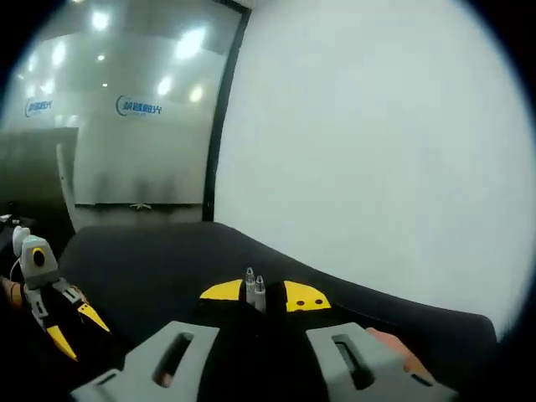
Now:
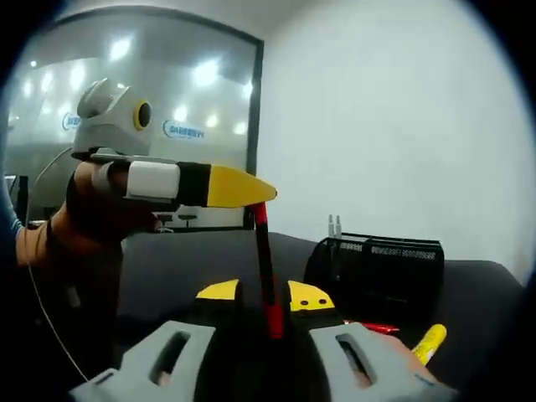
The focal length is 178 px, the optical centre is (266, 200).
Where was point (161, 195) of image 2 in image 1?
moved
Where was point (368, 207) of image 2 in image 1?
[343, 221]
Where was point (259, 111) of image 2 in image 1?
[230, 86]
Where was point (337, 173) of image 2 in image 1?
[308, 169]
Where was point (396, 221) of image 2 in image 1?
[379, 248]
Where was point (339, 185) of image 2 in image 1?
[309, 185]
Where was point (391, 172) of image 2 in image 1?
[383, 179]
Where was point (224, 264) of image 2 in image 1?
[141, 284]
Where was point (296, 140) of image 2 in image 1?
[264, 120]
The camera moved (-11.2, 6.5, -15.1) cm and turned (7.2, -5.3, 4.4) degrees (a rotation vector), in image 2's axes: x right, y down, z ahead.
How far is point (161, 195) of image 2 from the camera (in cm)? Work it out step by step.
Same point in image 1: it moved, so can't triangulate
Depth ≈ 8.9 cm
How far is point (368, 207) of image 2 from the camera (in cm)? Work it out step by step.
Same point in image 1: (343, 221)
Lens distortion: too large to triangulate
Depth ≈ 54.7 cm
